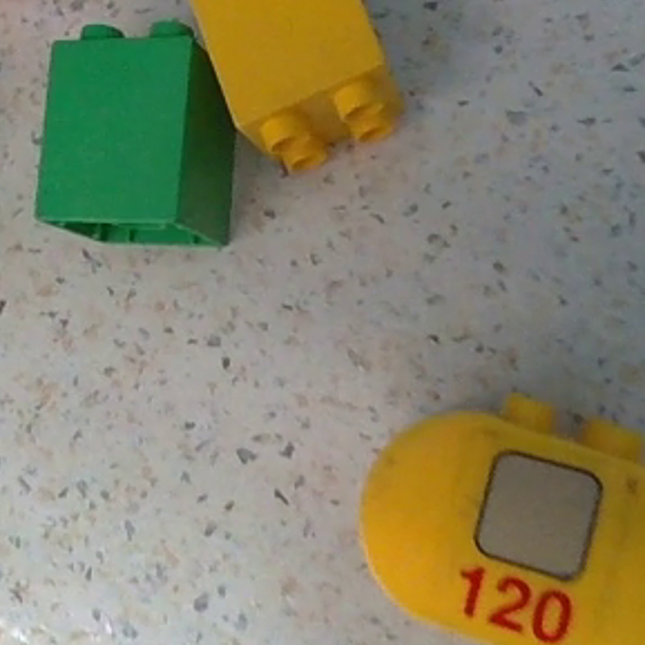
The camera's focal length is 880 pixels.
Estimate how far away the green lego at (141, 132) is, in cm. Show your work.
Real span ≈ 4.0 cm
Opposite edges: (44, 127), (232, 137)
Apparent span = √((232 - 44)² + (137 - 127)²) = 188 px
Depth = focal length · real span / apparent span = 880 · 4.0 / 188 = 18.7 cm
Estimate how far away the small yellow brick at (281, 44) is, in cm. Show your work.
Real span ≈ 3.1 cm
Opposite edges: (216, 71), (365, 11)
Apparent span = √((365 - 216)² + (71 - 11)²) = 161 px
Depth = focal length · real span / apparent span = 880 · 3.1 / 161 = 16.9 cm
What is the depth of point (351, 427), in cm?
19.0
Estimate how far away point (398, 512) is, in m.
0.155
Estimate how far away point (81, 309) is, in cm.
20.8
